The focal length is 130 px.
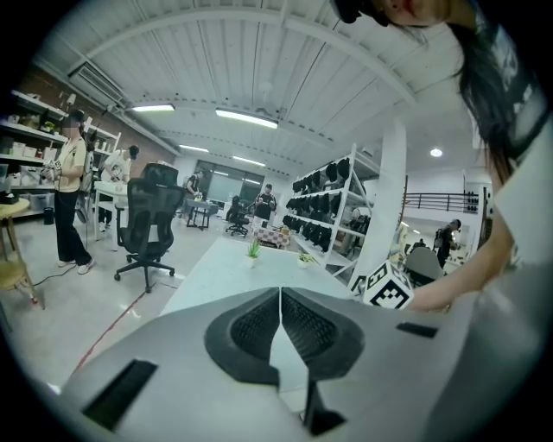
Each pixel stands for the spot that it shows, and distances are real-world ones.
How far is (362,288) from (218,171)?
517.8 centimetres

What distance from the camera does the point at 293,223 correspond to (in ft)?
8.367

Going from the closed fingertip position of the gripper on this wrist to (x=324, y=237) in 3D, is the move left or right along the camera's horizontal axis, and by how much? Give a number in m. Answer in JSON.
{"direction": "right", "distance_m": 0.531}

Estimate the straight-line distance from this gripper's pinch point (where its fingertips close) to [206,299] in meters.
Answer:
0.286

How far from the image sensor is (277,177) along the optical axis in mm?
4730

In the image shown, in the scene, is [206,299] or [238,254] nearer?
[206,299]

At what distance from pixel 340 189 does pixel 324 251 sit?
2.394ft

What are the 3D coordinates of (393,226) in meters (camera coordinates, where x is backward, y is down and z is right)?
(-1.204, 0.062, 1.331)

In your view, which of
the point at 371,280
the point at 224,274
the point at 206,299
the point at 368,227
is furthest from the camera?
the point at 368,227

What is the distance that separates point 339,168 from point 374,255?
1.082 m

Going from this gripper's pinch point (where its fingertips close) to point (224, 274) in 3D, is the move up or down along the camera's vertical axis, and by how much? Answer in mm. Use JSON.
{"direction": "down", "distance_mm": 129}

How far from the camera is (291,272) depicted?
57.4 cm

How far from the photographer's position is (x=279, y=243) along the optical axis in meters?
2.259

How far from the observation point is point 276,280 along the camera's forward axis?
1.529 feet

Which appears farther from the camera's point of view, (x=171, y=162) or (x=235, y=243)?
(x=171, y=162)

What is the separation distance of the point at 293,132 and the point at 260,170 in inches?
92.51

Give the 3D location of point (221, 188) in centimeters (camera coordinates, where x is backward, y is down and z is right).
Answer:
(-447.5, -119.5, -203.7)

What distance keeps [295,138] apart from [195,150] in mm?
3770

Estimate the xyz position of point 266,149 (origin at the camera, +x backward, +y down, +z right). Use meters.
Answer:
(-4.019, -2.390, -0.362)

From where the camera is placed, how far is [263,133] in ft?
10.001

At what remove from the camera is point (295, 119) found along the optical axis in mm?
2256

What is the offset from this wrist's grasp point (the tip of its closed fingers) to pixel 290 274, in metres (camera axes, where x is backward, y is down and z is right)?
(-0.443, 0.182, 0.051)

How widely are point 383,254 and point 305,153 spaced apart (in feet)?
11.211

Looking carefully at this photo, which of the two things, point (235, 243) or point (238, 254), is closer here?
point (238, 254)

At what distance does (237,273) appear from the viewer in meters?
0.445

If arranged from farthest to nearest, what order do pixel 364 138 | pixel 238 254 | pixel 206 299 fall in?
pixel 364 138
pixel 238 254
pixel 206 299

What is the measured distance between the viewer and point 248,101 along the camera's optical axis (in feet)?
6.381
